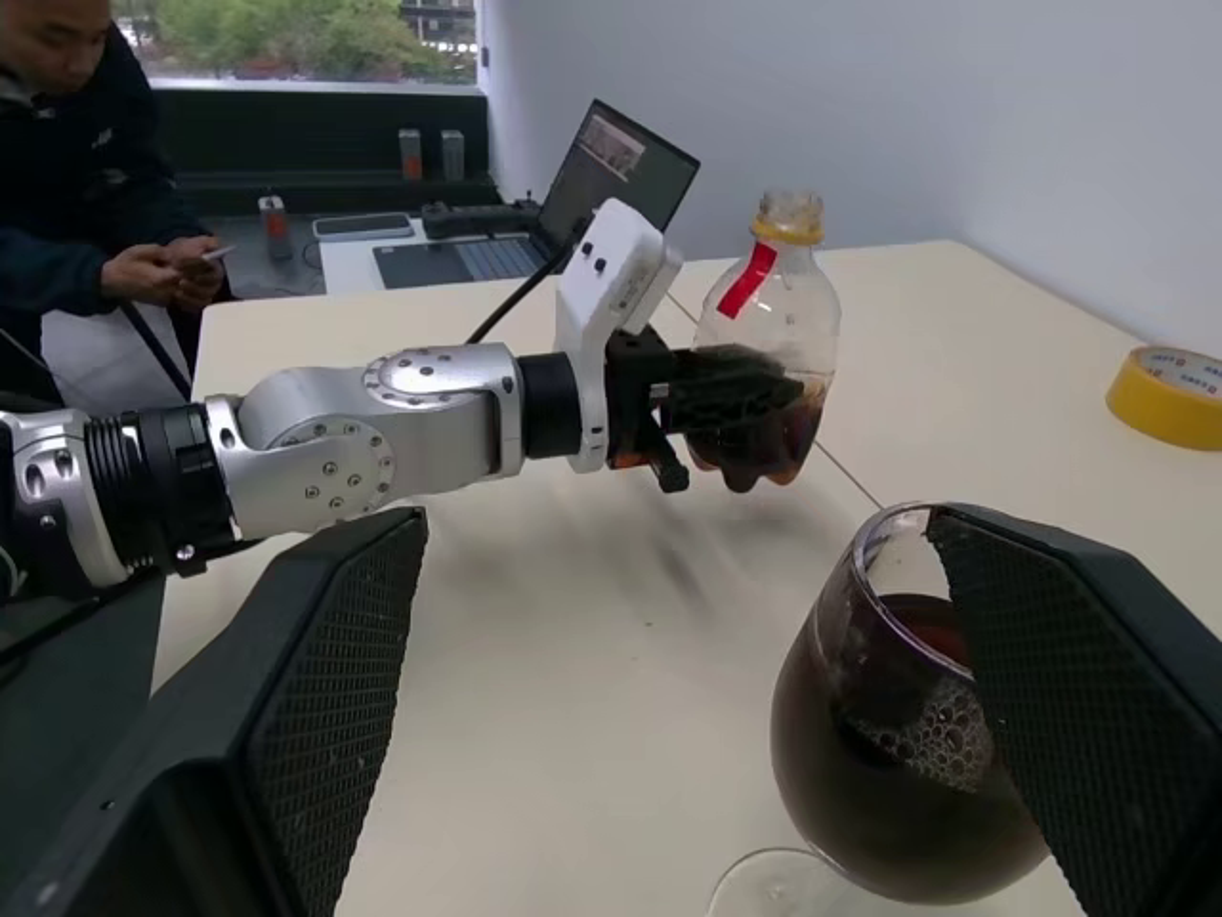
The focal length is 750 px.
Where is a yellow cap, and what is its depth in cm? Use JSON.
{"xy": [791, 214], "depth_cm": 32.8}
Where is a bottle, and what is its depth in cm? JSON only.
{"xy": [770, 316], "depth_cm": 34.3}
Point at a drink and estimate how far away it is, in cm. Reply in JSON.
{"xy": [892, 778], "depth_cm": 16.9}
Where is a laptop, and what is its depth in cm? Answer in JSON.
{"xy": [621, 161], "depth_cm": 93.2}
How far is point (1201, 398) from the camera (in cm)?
51.1
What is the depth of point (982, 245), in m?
0.802
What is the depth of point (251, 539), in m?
0.293
